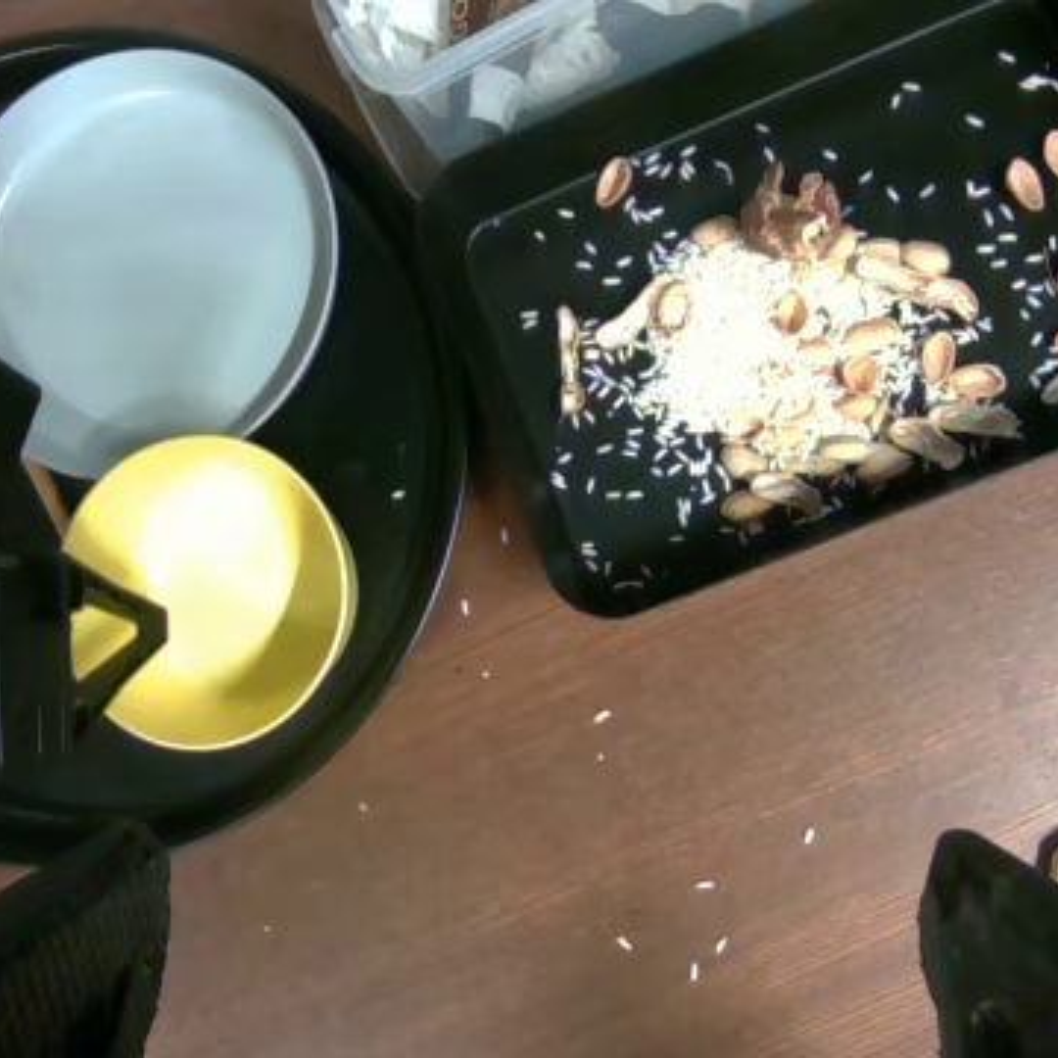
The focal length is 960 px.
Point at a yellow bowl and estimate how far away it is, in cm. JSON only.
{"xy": [204, 527], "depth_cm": 39.0}
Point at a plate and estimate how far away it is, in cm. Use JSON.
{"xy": [139, 233], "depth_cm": 42.4}
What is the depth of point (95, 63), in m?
0.410
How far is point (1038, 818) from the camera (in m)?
0.359
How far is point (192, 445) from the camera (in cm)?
36.9
